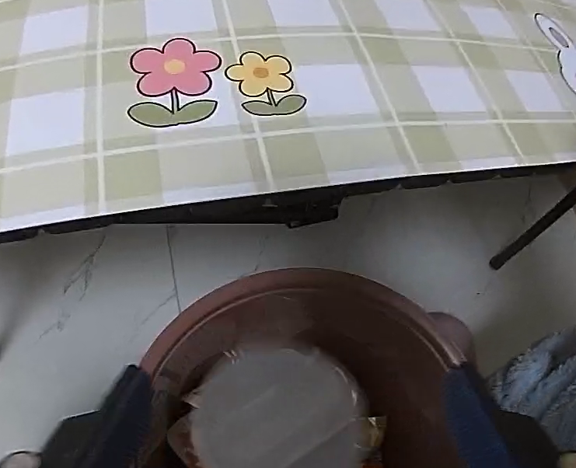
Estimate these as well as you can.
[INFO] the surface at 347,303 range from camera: 35.7 cm
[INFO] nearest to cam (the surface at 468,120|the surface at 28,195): the surface at 28,195
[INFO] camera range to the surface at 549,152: 23.0 cm
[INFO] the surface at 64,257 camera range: 66.0 cm
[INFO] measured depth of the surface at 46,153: 17.6 cm
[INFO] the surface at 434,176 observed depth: 20.7 cm
